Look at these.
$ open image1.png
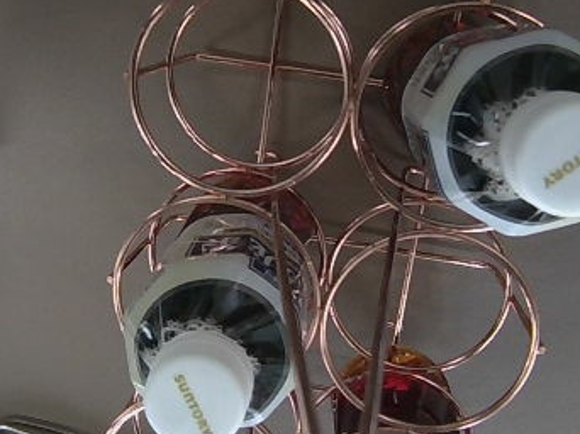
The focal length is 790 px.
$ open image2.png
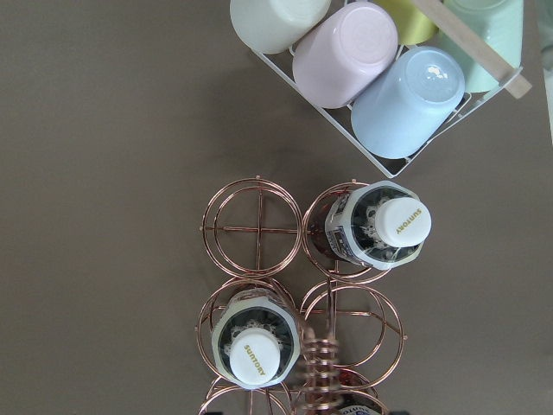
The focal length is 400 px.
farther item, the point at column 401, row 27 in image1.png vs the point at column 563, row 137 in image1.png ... The point at column 401, row 27 in image1.png.
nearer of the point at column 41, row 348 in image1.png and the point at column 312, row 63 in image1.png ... The point at column 312, row 63 in image1.png.
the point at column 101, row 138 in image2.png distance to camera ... 0.470 metres.
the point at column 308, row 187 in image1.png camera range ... 0.424 metres.
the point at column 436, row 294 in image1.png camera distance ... 0.435 metres.
